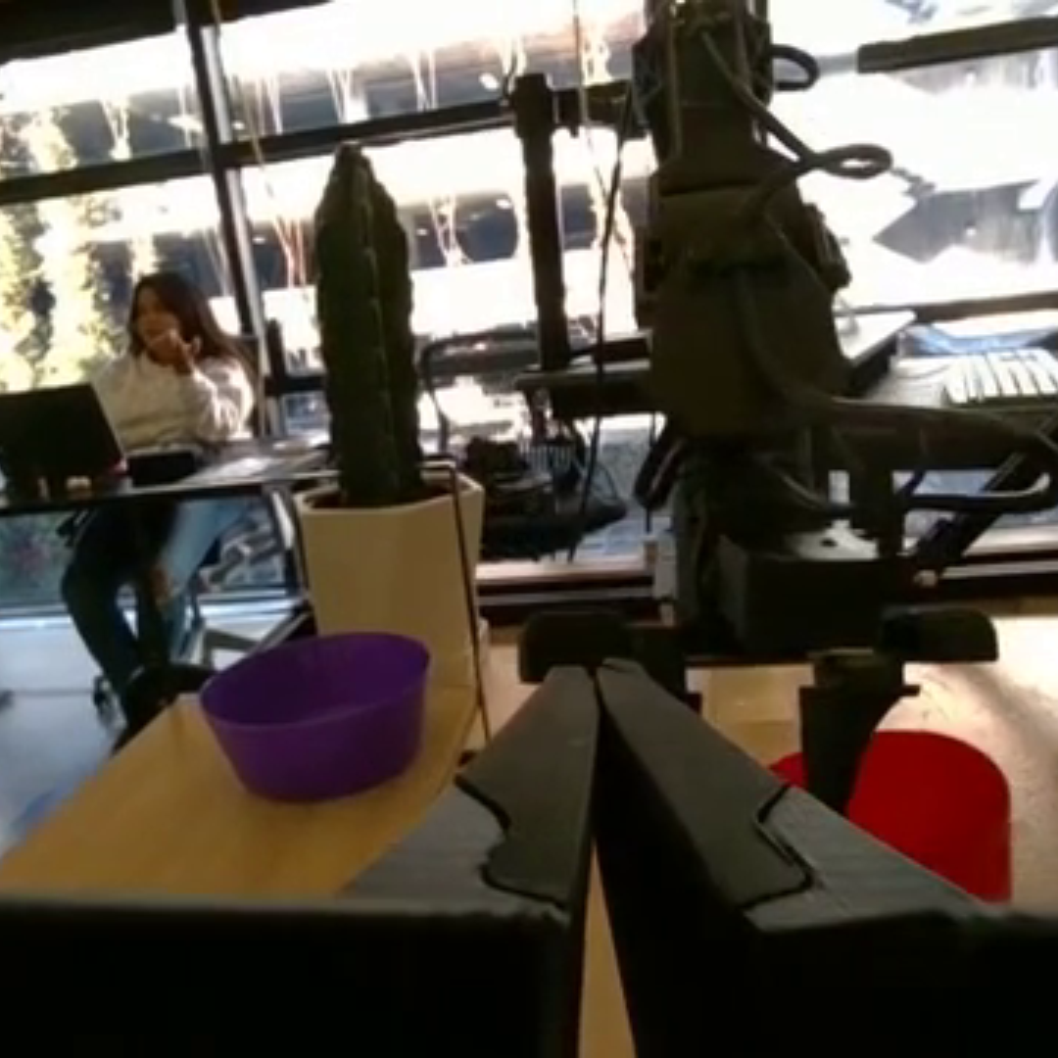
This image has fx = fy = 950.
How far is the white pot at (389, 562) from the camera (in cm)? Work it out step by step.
Actual span: about 11.8 cm
Opposite edges: (307, 580), (474, 580)
Apparent span = 474 - 307 = 167 px
Depth = focal length * actual span / apparent span = 950 * 11.8 / 167 = 67.1 cm
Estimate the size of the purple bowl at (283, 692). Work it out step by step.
Actual span: about 10.5 cm
Opposite edges: (216, 735), (421, 701)
Apparent span = sqrt((421 - 216)^2 + (735 - 701)^2) = 208 px
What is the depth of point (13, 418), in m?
2.184
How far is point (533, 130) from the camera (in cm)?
133.8
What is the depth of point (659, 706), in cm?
9.0
